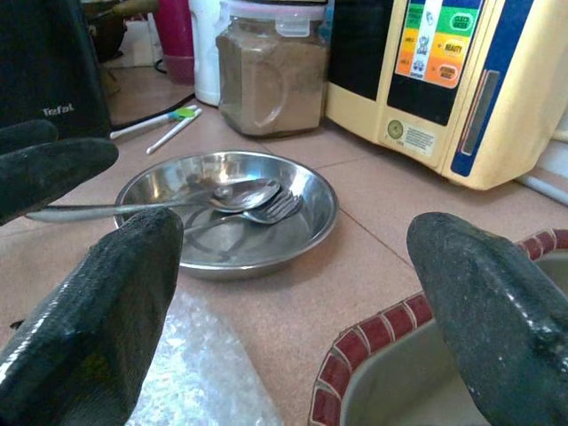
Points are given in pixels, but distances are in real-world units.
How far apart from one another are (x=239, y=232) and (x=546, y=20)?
266 millimetres

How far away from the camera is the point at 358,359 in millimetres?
208

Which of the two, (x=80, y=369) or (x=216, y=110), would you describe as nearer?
(x=80, y=369)

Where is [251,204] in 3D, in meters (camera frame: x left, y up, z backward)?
(0.026, 0.003, -0.302)

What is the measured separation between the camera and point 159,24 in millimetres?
608

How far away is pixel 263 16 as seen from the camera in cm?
37.8

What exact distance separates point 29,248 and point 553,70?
16.55 inches

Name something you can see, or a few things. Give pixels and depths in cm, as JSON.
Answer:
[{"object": "fork", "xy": [266, 211], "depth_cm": 30.1}]

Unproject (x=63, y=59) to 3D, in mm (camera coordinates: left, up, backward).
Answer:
(210, 142, -340)

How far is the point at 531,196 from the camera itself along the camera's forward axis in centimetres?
35.9

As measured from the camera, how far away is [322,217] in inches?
10.63

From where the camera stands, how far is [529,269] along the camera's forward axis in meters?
0.065

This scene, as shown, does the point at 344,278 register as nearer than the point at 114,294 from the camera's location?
No

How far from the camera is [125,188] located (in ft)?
0.897

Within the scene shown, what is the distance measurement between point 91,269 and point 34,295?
20.4 centimetres

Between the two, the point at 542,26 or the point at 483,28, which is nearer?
the point at 542,26

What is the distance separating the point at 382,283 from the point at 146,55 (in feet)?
2.250

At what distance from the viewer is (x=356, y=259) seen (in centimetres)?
26.9
